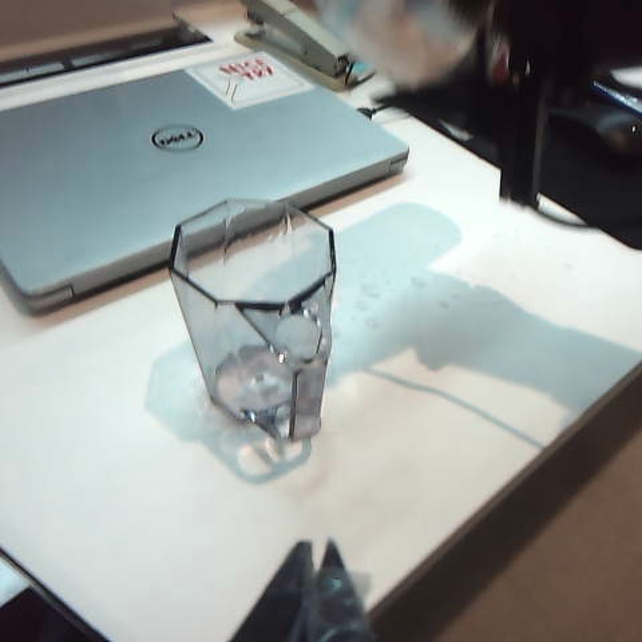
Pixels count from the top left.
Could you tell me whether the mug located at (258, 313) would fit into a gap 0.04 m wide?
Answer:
Nope
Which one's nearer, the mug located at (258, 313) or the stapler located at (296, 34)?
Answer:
Pretty sure it's the mug.
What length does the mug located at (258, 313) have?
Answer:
close to 0.119 m
